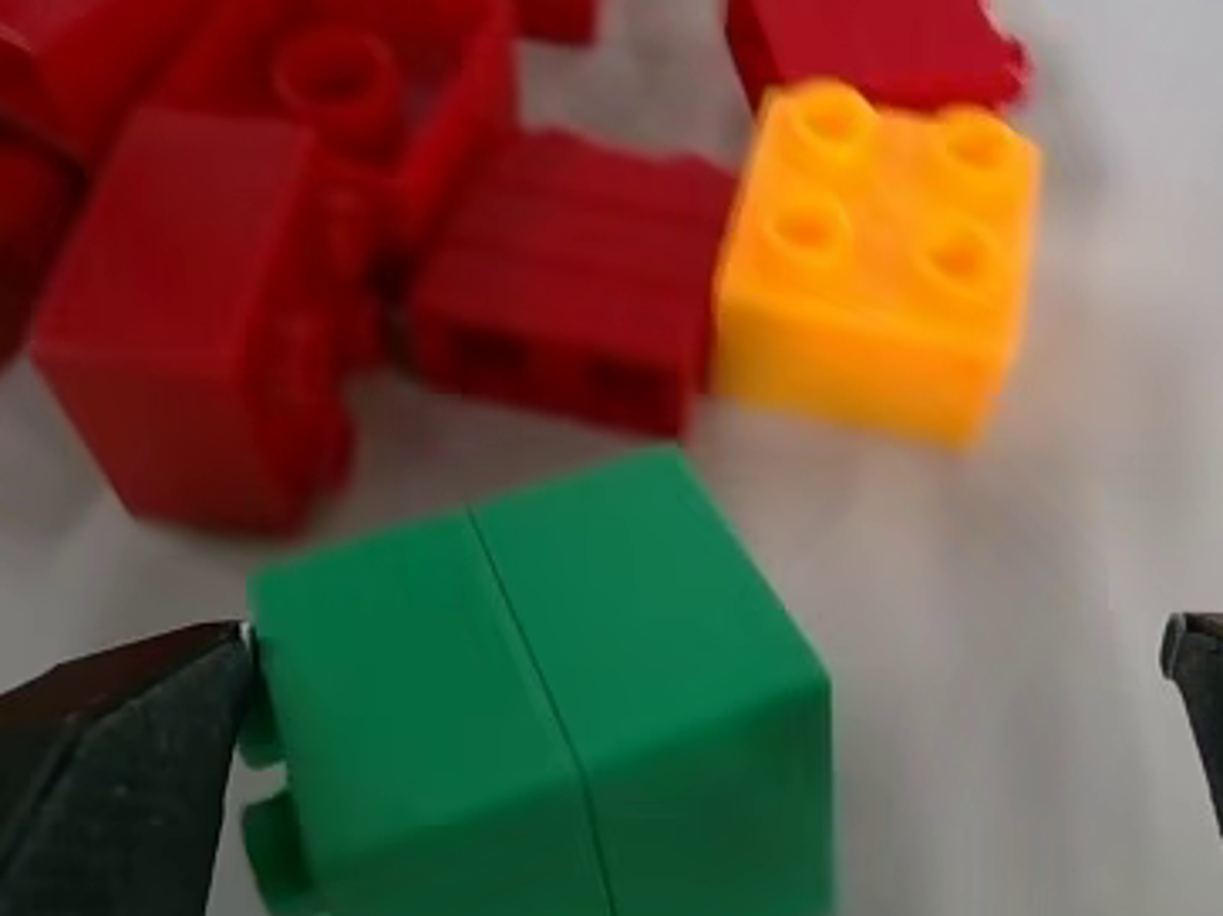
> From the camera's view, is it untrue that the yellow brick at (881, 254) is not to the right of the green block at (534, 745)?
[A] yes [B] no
A
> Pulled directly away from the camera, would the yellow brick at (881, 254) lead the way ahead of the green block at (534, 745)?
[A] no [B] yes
B
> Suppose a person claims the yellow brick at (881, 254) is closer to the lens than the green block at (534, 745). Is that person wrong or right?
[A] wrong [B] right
A
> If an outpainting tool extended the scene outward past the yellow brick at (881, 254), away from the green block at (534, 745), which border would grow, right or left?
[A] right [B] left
A
